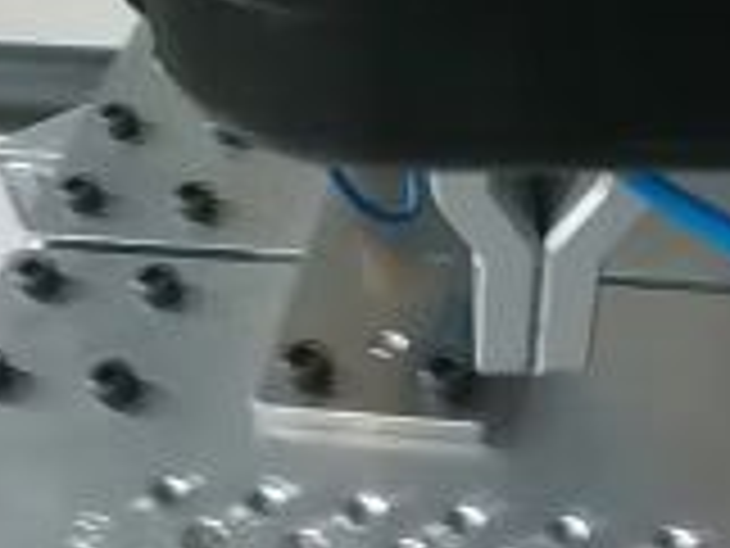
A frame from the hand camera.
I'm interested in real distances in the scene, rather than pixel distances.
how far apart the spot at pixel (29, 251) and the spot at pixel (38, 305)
Roughly 1.9 cm
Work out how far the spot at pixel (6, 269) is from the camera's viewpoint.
Roughly 33.5 cm
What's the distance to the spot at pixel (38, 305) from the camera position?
Roughly 32.3 cm
